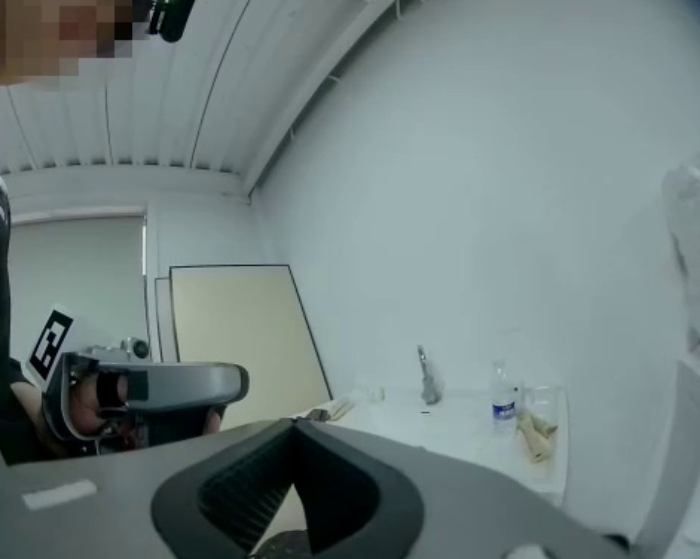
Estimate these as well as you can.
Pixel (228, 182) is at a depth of 76 in.
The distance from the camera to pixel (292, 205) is 66 in.
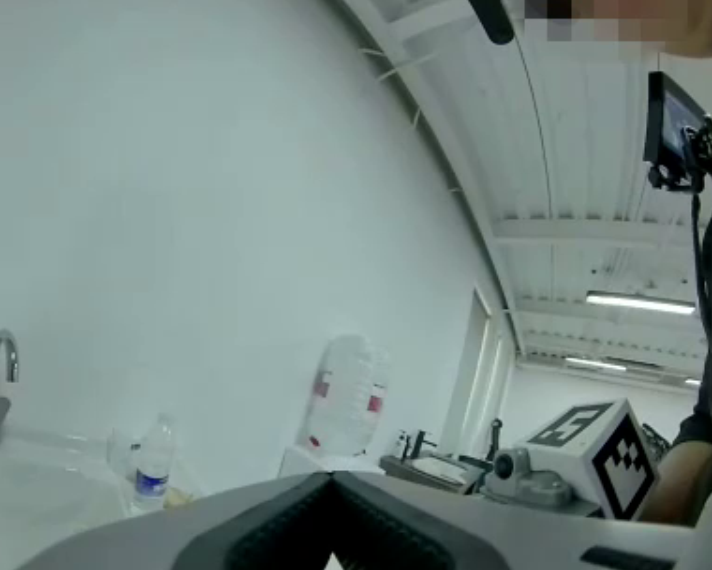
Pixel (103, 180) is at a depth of 20 in.
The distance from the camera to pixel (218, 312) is 30 in.
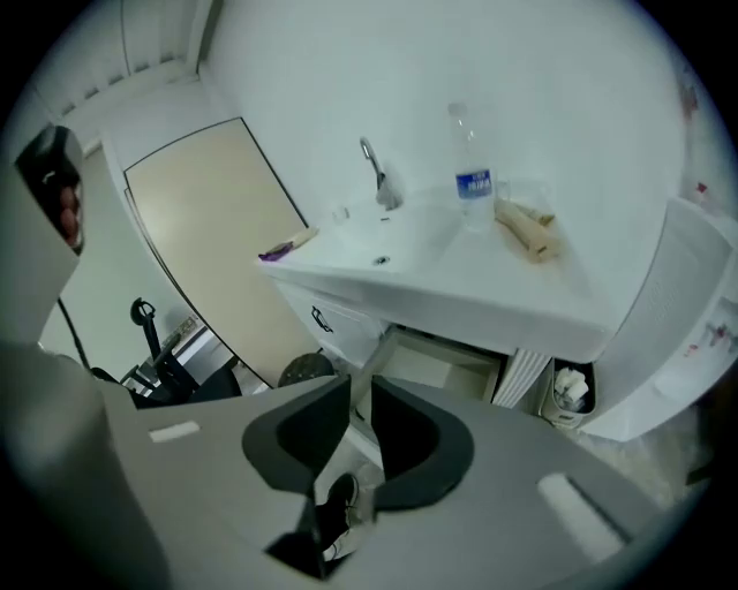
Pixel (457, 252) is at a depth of 10 in.
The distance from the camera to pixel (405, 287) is 7 in.
